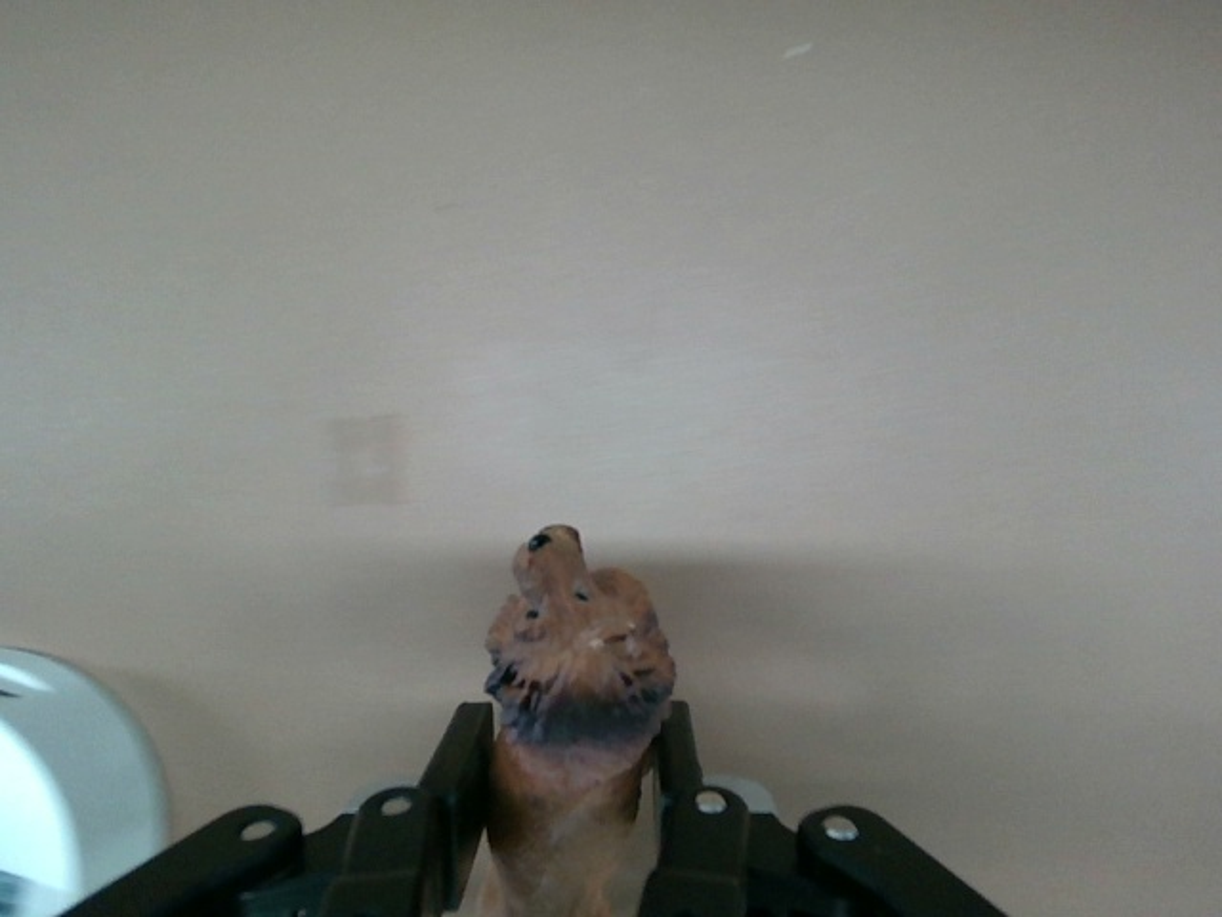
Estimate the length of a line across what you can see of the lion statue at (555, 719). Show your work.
Real size ≈ 2.7 cm
Edges: (497, 719), (661, 721)
Size in the image = √((661 − 497)² + (721 − 719)²) = 164 px
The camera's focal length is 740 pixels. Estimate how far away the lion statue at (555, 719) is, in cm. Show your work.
Distance from the camera = focal length × real size ÷ size in the image = 740 × 2.7 ÷ 164 = 12.2 cm
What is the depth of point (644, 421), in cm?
23.5
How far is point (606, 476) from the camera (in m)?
0.235
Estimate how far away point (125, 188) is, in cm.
24.2
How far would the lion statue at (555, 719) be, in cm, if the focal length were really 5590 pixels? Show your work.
Distance from the camera = focal length × real size ÷ size in the image = 5590 × 2.7 ÷ 164 = 92.0 cm
